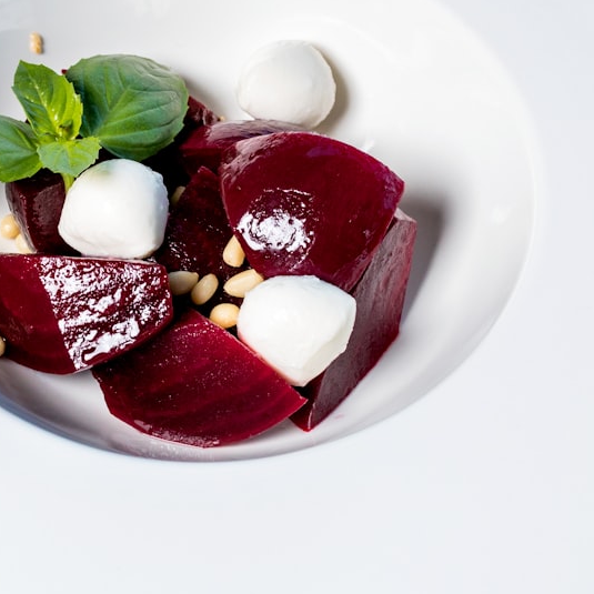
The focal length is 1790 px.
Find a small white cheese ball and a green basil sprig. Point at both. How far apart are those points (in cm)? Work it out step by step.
Small white cheese ball: pixel (297, 324), depth: about 32.7 cm
Green basil sprig: pixel (64, 121), depth: about 35.1 cm
Difference across the image: about 5.8 cm
Depth difference = 35.1 - 32.7 = 2.4 cm
Straight-line distance = sqrt(difference across the image^2 + depth difference^2) = sqrt(5.8^2 + 2.4^2) = 6.3 cm
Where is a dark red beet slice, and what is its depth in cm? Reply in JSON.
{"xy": [63, 304], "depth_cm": 34.3}
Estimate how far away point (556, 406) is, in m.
0.312
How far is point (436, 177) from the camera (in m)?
0.381
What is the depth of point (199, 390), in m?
0.335
